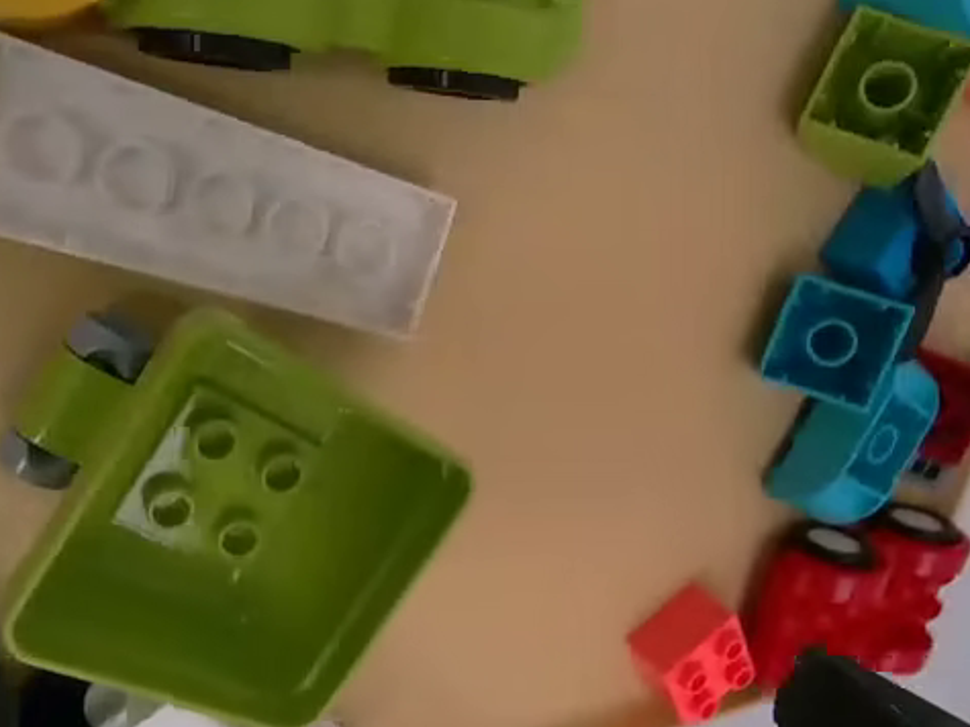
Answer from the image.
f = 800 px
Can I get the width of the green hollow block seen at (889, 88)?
32 mm.
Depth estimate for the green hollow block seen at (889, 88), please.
207 mm.
